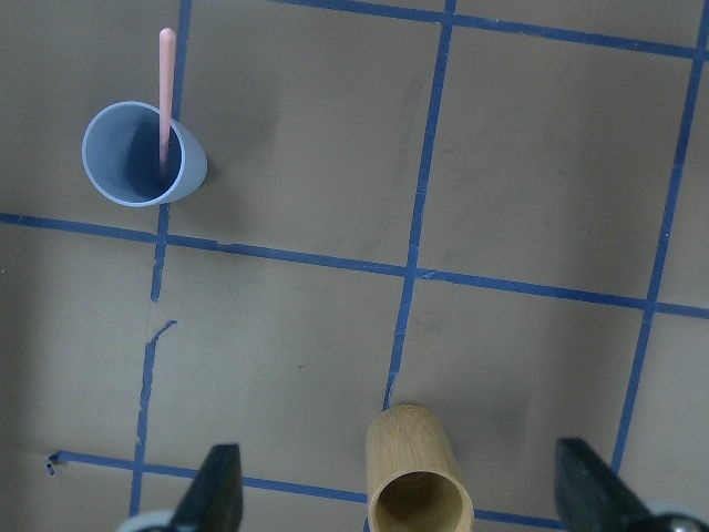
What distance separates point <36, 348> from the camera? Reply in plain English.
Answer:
Measured from the camera, point <36, 348> is 51.9 centimetres away.
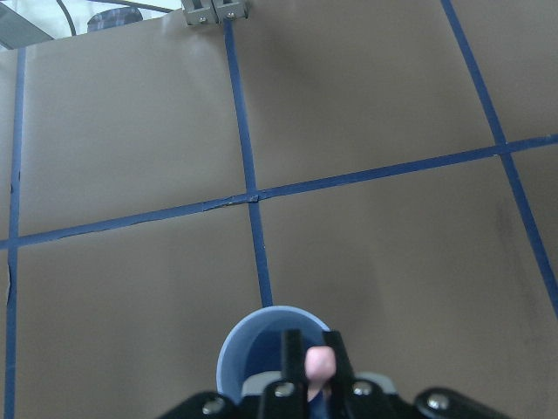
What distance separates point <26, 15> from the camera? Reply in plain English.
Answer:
Measured from the camera, point <26, 15> is 55.7 centimetres away.
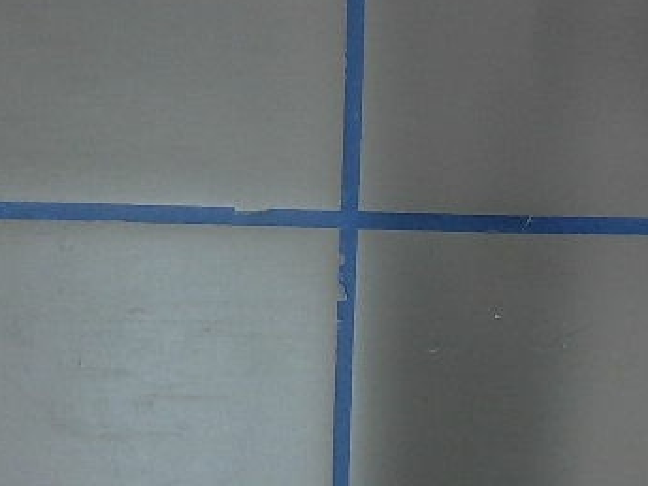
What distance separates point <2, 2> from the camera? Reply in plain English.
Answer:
Measured from the camera, point <2, 2> is 48.7 centimetres away.
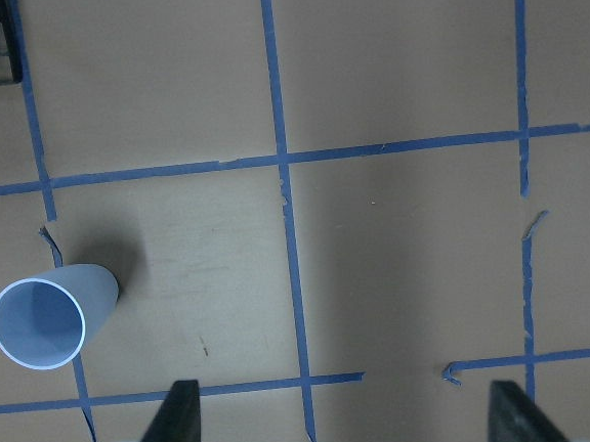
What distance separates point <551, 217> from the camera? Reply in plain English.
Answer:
Measured from the camera, point <551, 217> is 47.9 centimetres away.
